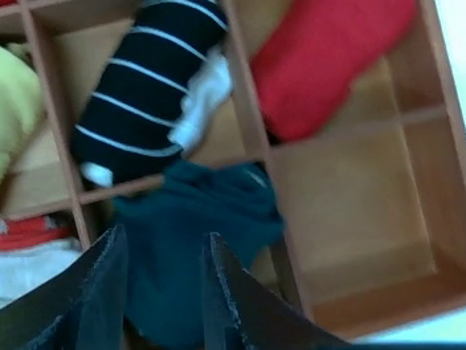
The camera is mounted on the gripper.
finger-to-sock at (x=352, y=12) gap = 141mm
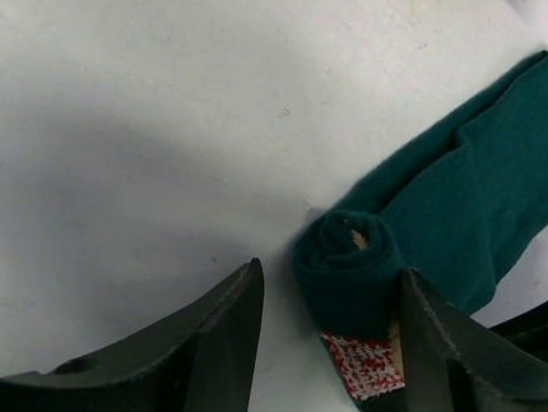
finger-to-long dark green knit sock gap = 66mm
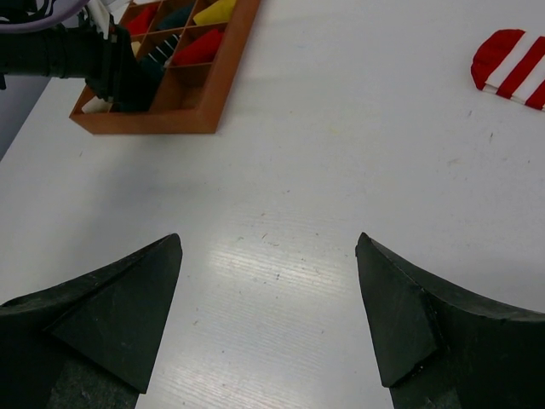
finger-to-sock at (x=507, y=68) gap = 370mm
